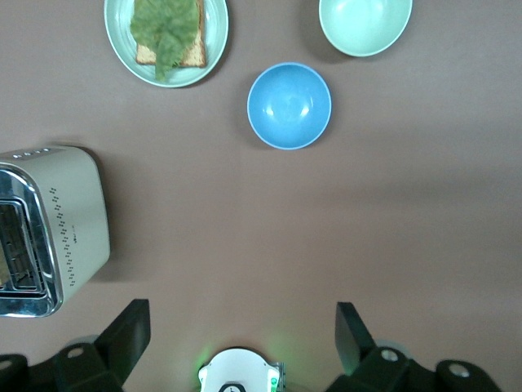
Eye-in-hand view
<question>Which way, and how far, should the hand shift sideways to be centered on the blue bowl at <289, 105>?</question>
<answer>My estimate is 5.4 centimetres right.</answer>
<question>Which way, and how far, should the hand shift sideways to be centered on the toaster?</question>
<answer>My estimate is 30.2 centimetres left.</answer>
<question>How far is the toaster beyond where the jaws currently end, along the gripper axis?</question>
<answer>Around 30.2 centimetres forward.</answer>
<question>Compute the depth of the blue bowl at <289, 105> in camera coordinates.</question>
<answer>It's 54.8 centimetres away.</answer>
<question>vertical offset, wrist-cam image, gripper line to the toaster</question>
<answer>1.1 centimetres up in the tool frame.</answer>
